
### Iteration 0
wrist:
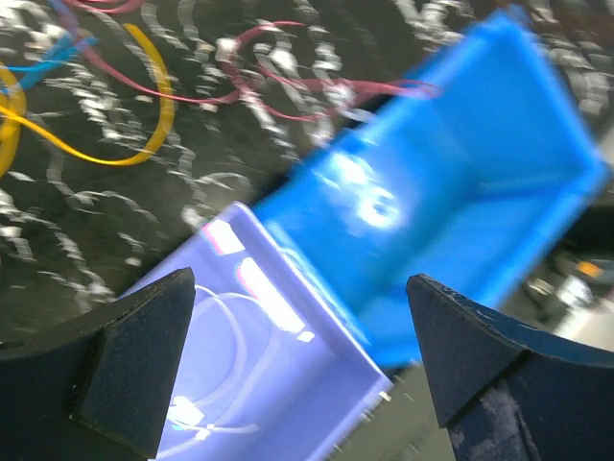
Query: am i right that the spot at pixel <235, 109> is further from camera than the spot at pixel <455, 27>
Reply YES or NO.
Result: NO.
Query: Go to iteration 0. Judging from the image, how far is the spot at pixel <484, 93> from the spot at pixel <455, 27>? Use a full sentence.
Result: The segment joining the spot at pixel <484, 93> and the spot at pixel <455, 27> has a length of 11.8 cm.

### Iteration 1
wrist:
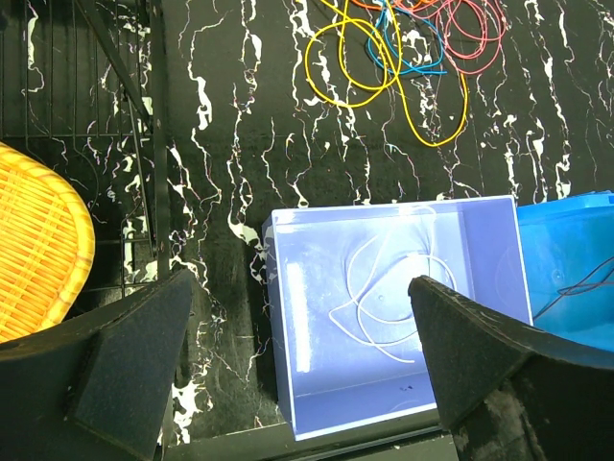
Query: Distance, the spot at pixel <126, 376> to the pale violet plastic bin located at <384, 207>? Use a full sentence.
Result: A straight line from the spot at pixel <126, 376> to the pale violet plastic bin located at <384, 207> would be 24.7 cm long.
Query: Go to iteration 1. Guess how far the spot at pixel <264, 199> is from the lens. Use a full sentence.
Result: Along the camera's viewing axis, the spot at pixel <264, 199> is 35.6 cm out.
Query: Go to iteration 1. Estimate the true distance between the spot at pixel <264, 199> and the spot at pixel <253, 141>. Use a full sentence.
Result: The Euclidean distance from the spot at pixel <264, 199> to the spot at pixel <253, 141> measures 5.7 cm.
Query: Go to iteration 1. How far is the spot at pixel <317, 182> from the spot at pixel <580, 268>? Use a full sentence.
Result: In the real scene, the spot at pixel <317, 182> and the spot at pixel <580, 268> are separated by 33.4 cm, point to point.
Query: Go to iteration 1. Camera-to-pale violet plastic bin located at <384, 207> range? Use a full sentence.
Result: From the lens, the pale violet plastic bin located at <384, 207> is about 30.7 cm away.
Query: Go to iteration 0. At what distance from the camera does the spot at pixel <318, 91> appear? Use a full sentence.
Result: The picture puts the spot at pixel <318, 91> at a depth of 33.6 cm.
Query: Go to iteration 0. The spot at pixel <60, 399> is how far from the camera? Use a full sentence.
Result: The spot at pixel <60, 399> has a depth from the camera of 6.5 cm.
